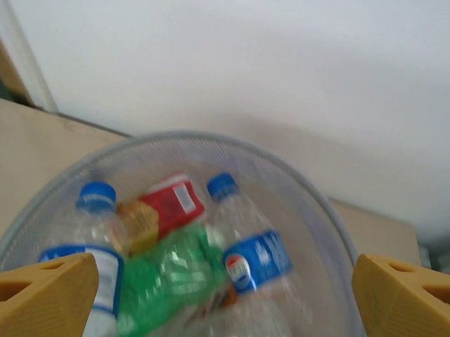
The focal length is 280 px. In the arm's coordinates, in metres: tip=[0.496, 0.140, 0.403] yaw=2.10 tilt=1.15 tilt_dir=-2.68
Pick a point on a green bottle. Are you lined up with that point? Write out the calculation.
Green bottle: pixel (169, 281)
Where the gripper would land if lowered straight down: (197, 330)
Offset right in the picture ~ -0.023 m
Offset up in the picture ~ 0.030 m
Picture right, in the arm's axes = (cos(yaw), sin(yaw)) = (cos(2.10), sin(2.10)) = (-0.505, 0.863)
Picture up, in the arm's axes = (-sin(yaw), cos(yaw)) = (-0.863, -0.505)
Move = offset right * picture right + offset up * picture up = -0.023 * (-0.505, 0.863) + 0.030 * (-0.863, -0.505) = (-0.014, -0.035) m
New position = tip + move = (0.496, 0.140) + (-0.014, -0.035) = (0.482, 0.105) m
Distance to move = sqrt((-0.014)**2 + (-0.035)**2) = 0.038 m
Lined up (within 0.02 m)? 0.038 >= 0.02, so no
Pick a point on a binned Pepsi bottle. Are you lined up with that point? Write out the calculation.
Binned Pepsi bottle: pixel (249, 248)
Where the gripper would land if lowered straight down: (197, 330)
Offset right in the picture ~ 0.042 m
Offset up in the picture ~ 0.064 m
Picture right, in the arm's axes = (cos(yaw), sin(yaw)) = (cos(2.10), sin(2.10)) = (-0.505, 0.863)
Picture up, in the arm's axes = (-sin(yaw), cos(yaw)) = (-0.863, -0.505)
Move = offset right * picture right + offset up * picture up = 0.042 * (-0.505, 0.863) + 0.064 * (-0.863, -0.505) = (-0.076, 0.004) m
New position = tip + move = (0.496, 0.140) + (-0.076, 0.004) = (0.420, 0.144) m
Distance to move = sqrt((-0.076)**2 + 0.004**2) = 0.076 m
Lined up (within 0.02 m)? 0.076 >= 0.02, so no
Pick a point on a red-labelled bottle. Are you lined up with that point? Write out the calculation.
Red-labelled bottle: pixel (165, 203)
Where the gripper would land if lowered straight down: (197, 330)
Offset right in the picture ~ -0.037 m
Offset up in the picture ~ 0.101 m
Picture right, in the arm's axes = (cos(yaw), sin(yaw)) = (cos(2.10), sin(2.10)) = (-0.505, 0.863)
Picture up, in the arm's axes = (-sin(yaw), cos(yaw)) = (-0.863, -0.505)
Move = offset right * picture right + offset up * picture up = -0.037 * (-0.505, 0.863) + 0.101 * (-0.863, -0.505) = (-0.068, -0.083) m
New position = tip + move = (0.496, 0.140) + (-0.068, -0.083) = (0.428, 0.057) m
Distance to move = sqrt((-0.068)**2 + (-0.083)**2) = 0.107 m
Lined up (within 0.02 m)? 0.107 >= 0.02, so no
